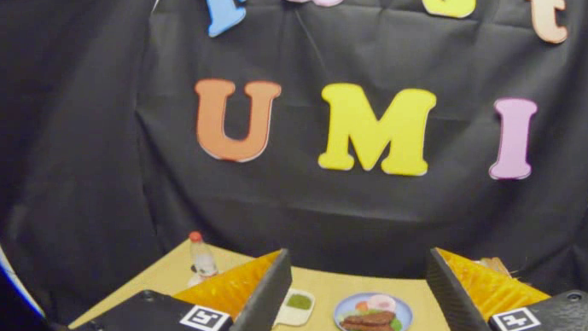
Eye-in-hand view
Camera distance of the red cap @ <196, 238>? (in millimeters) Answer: approx. 645 millimeters
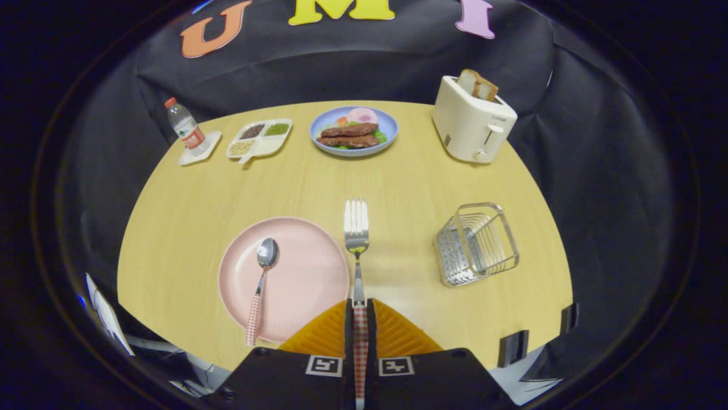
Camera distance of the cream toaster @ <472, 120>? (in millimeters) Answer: approx. 329 millimeters
